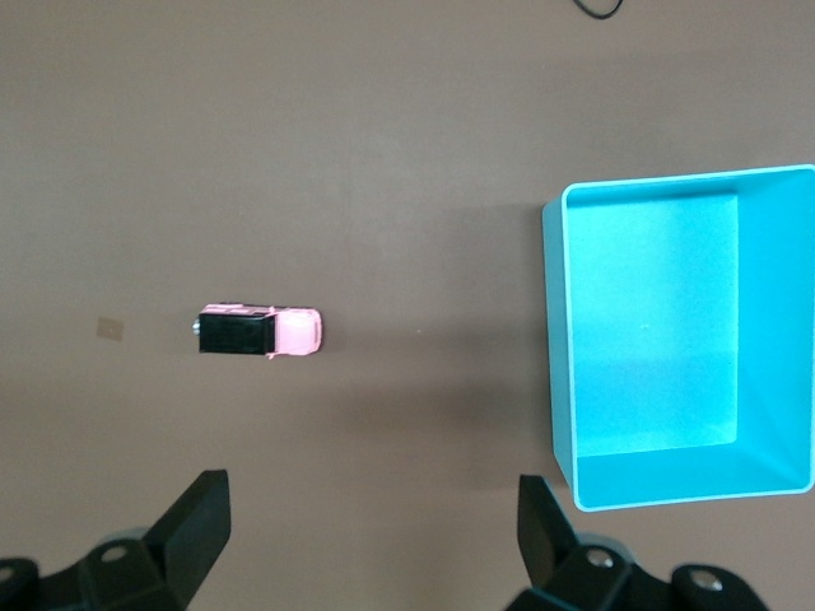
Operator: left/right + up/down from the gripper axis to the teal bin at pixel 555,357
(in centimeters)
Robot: 17.0 cm right and 3.5 cm down
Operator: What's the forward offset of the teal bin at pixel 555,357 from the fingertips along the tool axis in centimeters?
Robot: 36.0 cm
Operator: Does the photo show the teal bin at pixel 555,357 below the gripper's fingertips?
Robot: no
